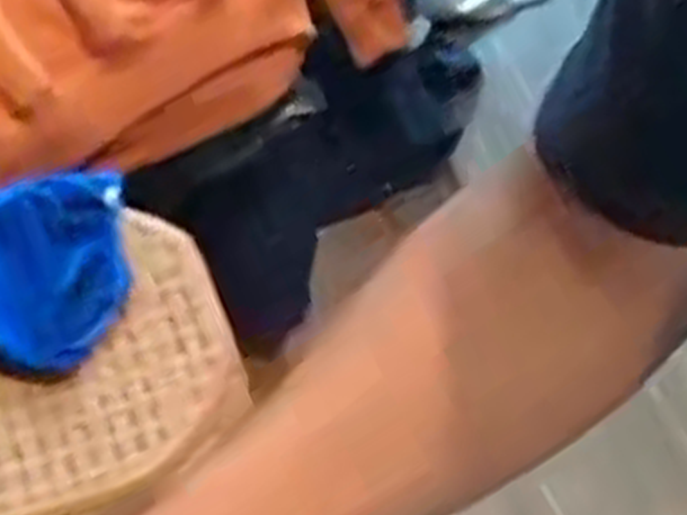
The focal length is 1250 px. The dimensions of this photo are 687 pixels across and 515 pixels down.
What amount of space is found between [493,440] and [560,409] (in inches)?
1.09

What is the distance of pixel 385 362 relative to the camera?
485 millimetres

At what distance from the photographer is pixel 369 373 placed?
0.484 m

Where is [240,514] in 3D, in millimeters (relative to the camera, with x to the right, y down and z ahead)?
(-39, 96, 467)

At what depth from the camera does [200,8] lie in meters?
1.061

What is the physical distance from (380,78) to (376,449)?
1.033 metres

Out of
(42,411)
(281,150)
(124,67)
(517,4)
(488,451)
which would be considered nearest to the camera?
(488,451)

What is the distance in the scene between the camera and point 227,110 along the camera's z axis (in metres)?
1.111

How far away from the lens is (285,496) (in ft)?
1.548

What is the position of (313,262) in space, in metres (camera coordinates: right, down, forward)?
(-0.034, 0.005, 1.450)

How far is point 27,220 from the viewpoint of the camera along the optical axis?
880 millimetres

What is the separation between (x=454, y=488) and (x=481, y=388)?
1.55 inches

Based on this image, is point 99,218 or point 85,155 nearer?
point 99,218

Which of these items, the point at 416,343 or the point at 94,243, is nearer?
the point at 416,343

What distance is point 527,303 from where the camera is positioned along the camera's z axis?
48.6 centimetres

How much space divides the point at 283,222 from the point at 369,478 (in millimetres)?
980

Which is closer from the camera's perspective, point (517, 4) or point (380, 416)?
point (380, 416)

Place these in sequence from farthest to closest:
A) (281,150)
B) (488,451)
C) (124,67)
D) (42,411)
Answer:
(281,150)
(124,67)
(42,411)
(488,451)

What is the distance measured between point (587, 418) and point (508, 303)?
5.2 cm

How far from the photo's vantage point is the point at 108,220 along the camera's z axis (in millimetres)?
903

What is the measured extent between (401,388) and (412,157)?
41.47 inches

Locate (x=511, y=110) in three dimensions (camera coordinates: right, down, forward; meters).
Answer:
(0.206, -0.180, 1.554)

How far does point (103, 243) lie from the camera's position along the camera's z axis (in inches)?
34.78
